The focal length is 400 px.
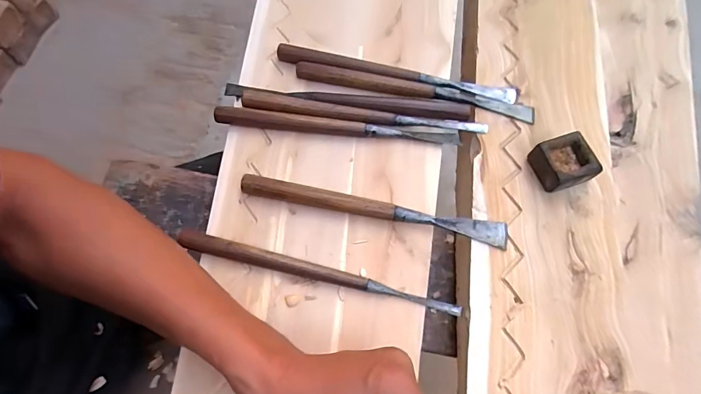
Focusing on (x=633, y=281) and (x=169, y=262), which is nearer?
(x=169, y=262)

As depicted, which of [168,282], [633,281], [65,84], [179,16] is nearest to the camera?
[168,282]

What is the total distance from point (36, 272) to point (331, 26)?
44.6 centimetres

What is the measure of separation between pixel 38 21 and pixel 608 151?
4.807 feet

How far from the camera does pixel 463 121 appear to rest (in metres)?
0.422

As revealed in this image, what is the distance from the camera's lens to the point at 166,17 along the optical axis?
124.1cm

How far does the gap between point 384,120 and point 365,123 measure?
0.071 feet

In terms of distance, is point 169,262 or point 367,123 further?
point 367,123

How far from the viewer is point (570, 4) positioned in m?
0.488

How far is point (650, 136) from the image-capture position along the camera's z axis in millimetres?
419

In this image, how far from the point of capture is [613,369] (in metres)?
0.334

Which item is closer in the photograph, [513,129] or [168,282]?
[168,282]

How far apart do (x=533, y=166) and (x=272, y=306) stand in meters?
0.283

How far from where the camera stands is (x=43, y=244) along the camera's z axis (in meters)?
0.283

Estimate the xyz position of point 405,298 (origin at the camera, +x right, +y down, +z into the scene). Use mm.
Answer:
(48, 90, 356)

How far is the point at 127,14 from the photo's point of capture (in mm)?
1289

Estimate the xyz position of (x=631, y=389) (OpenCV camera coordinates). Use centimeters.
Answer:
(23.0, 15.8, 32.8)

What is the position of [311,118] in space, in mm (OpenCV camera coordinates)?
(-40, -81, 413)

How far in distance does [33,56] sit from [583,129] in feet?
4.654

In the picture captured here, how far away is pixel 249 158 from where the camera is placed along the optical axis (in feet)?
1.335

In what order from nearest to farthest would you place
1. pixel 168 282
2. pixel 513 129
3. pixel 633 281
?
pixel 168 282 < pixel 633 281 < pixel 513 129

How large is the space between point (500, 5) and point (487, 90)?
13.0 cm

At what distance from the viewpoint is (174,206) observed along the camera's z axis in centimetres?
45.2
